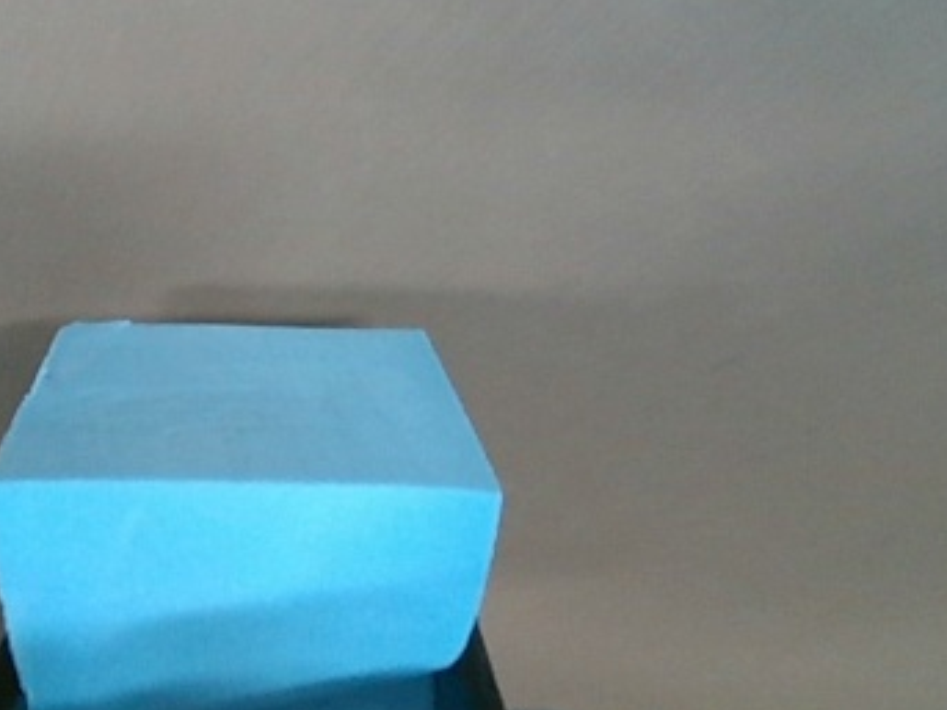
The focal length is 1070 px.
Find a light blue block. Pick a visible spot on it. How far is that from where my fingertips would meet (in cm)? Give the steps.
Where the fingertips would meet: pixel (245, 656), depth ≈ 16.4 cm
Light blue block: pixel (244, 517), depth ≈ 12.2 cm
Ahead = object depth − fingertip depth = 12.2 − 16.4 = -4.2 cm
Right of the fingertips ≈ 0.3 cm
Down from the fingertips ≈ -3.1 cm
Straight-line distance = √(ahead² + right² + down²) = √((-4.2)² + 0.3² + (-3.1)²) = 5.2 cm
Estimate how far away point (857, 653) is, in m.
0.239
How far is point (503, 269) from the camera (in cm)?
20.8
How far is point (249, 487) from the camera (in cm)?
12.1
